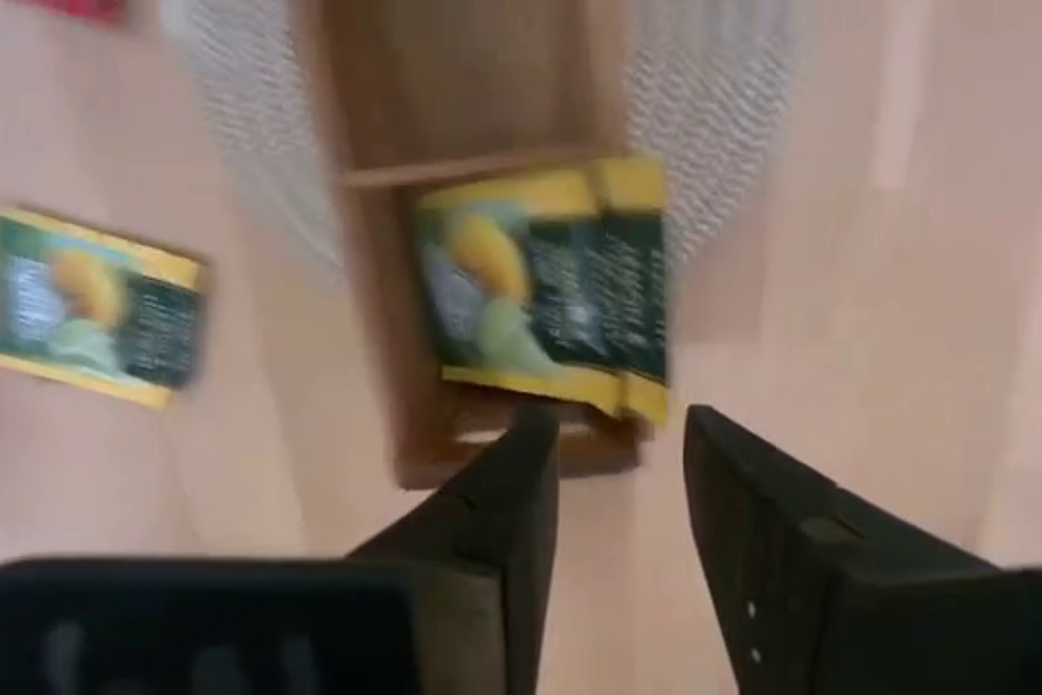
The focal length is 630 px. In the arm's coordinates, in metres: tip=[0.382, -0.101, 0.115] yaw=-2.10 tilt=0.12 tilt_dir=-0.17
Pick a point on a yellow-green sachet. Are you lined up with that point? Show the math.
Yellow-green sachet: pixel (85, 307)
Spot straight below the gripper: (604, 362)
Gap right in the image ≈ -0.194 m
Gap up in the image ≈ 0.000 m
Image right, in the arm's axes = (cos(yaw), sin(yaw)) = (cos(-2.10), sin(-2.10)) = (-0.505, -0.863)
Image up, in the arm's axes = (-sin(yaw), cos(yaw)) = (0.863, -0.505)
Move = gap right × image right + gap up × image up = -0.194 × (-0.505, -0.863) + 0.000 × (0.863, -0.505) = (0.098, 0.167) m
Goal = tip + move = (0.382, -0.101) + (0.098, 0.167) = (0.480, 0.066) m
Distance to move = √(0.098² + 0.167²) = 0.194 m
Lined up (within 0.02 m)? 0.194 ≥ 0.02, so no
